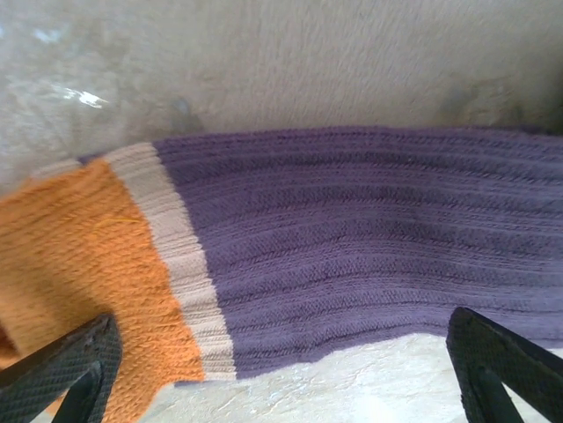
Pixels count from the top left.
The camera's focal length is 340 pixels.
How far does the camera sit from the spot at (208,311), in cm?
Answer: 10.3 cm.
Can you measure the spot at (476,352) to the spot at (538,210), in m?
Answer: 0.044 m.
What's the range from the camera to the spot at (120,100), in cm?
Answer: 8.0 cm.
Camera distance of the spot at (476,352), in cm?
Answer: 7.4 cm.
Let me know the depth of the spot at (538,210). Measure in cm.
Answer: 9.1 cm.
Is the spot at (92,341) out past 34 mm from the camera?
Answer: Yes.
